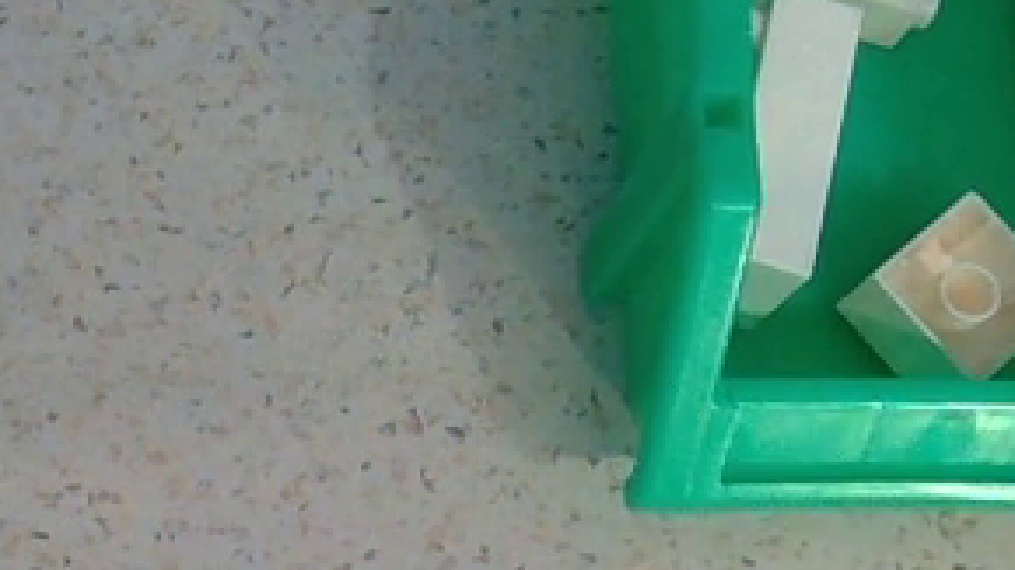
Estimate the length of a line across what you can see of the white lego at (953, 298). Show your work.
Real span ≈ 3.1 cm
Edge pixels: (907, 247), (1007, 359)
Span in pixels = √((1007 - 907)² + (359 - 247)²) = 150 px
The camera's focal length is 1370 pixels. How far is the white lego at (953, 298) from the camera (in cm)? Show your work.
Distance = focal length · real span / span in pixels = 1370 · 3.1 / 150 = 28.3 cm
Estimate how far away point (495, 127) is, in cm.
31.0
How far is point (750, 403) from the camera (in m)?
0.247
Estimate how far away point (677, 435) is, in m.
0.253
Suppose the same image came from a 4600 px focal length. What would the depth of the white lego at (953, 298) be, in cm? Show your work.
Distance = focal length · real span / span in pixels = 4600 · 3.1 / 150 = 95.1 cm
